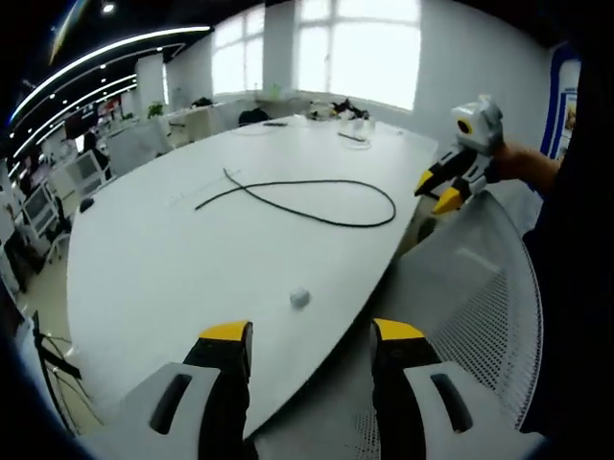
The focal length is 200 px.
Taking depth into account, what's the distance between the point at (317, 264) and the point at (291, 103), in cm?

Best guess: 252 cm.

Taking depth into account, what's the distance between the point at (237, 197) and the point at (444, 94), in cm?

Best guess: 229 cm.

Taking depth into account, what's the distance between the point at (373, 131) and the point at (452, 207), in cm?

Best guess: 127 cm.

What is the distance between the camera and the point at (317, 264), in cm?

That's 38 cm.

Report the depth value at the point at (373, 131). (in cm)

Maybe 128 cm.

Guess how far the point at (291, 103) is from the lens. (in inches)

Around 88 in.

